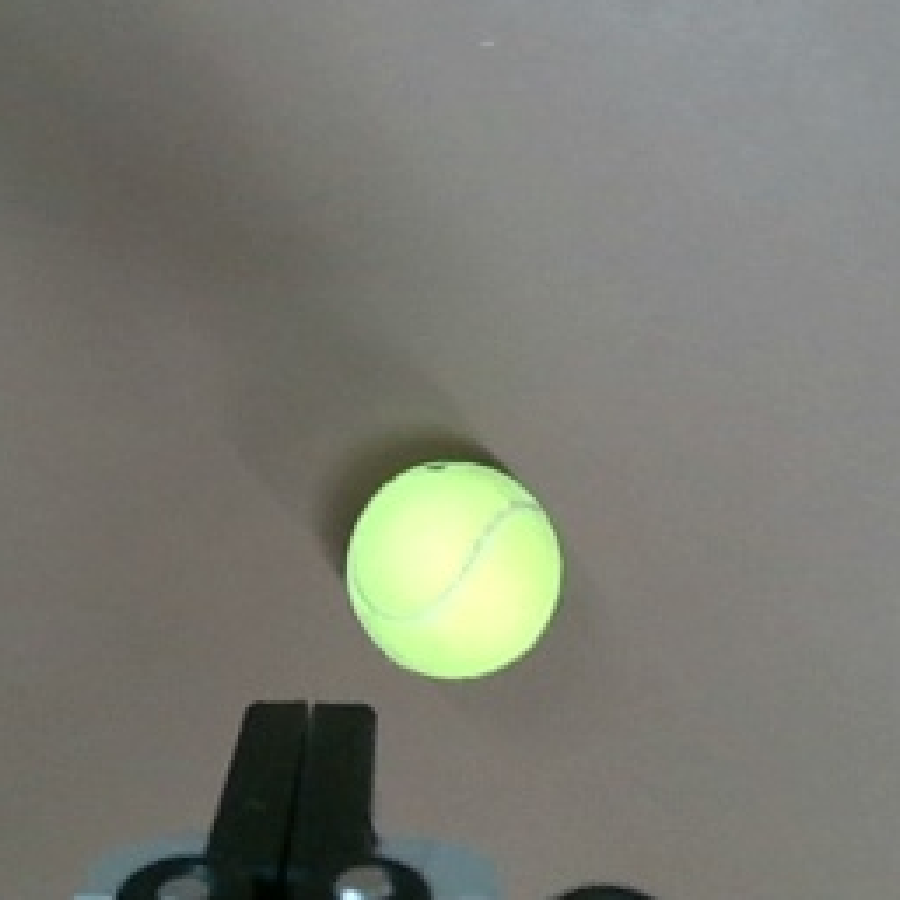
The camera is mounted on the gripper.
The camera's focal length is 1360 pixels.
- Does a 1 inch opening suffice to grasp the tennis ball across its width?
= no
